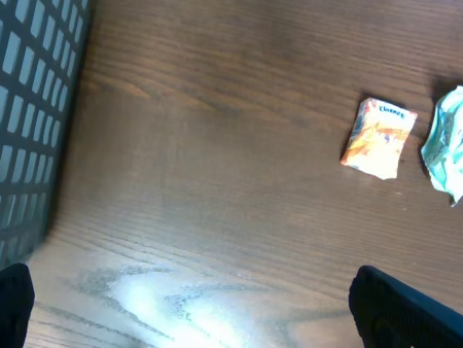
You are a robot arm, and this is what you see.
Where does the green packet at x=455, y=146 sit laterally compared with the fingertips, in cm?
right: 26.6

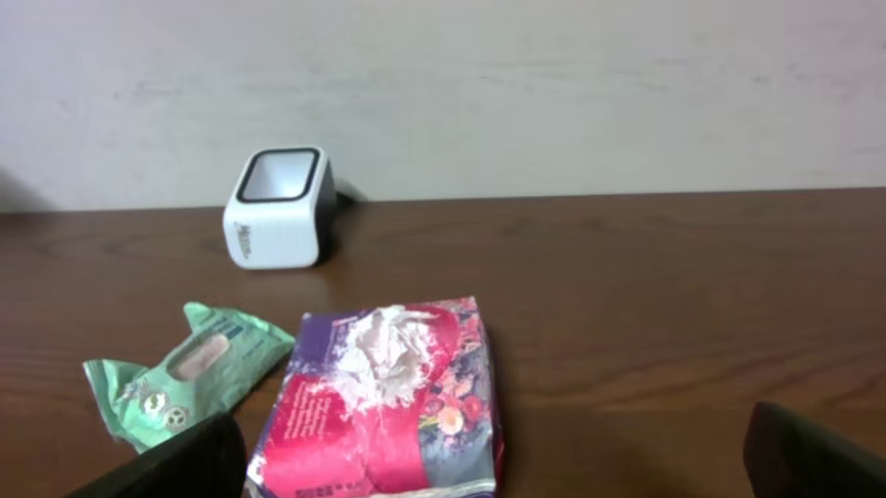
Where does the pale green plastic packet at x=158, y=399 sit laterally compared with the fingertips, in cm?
left: 19.0

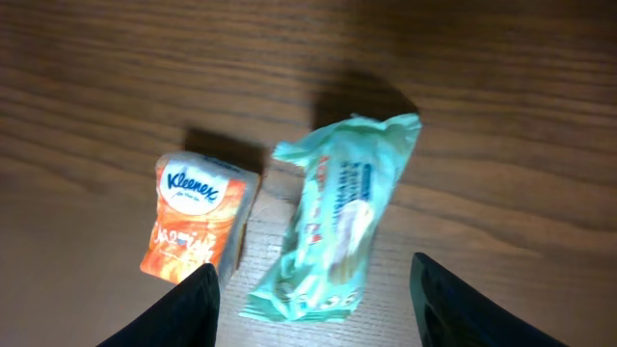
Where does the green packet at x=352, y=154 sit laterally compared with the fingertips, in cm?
right: 2.1

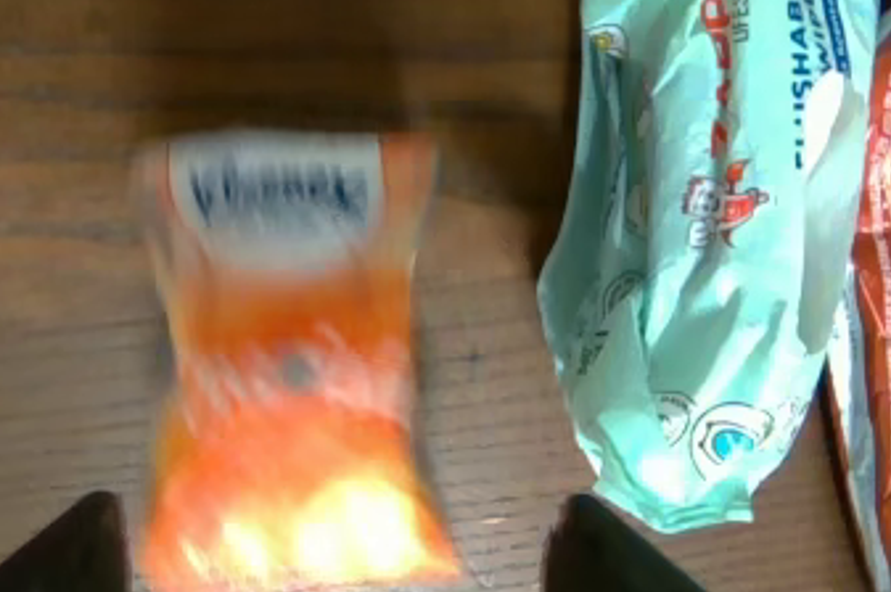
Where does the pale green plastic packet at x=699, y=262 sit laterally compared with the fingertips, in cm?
right: 5.9

